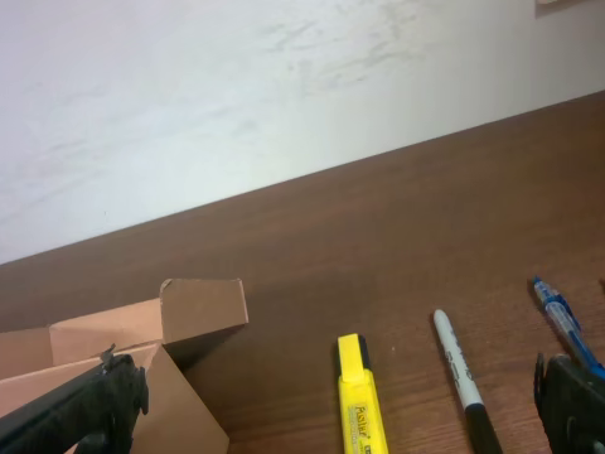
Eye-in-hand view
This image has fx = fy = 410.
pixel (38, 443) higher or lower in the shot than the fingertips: lower
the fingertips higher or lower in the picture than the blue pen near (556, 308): lower
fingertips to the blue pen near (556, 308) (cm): 25.2
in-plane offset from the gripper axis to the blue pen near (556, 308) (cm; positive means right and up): [15.3, -10.4]
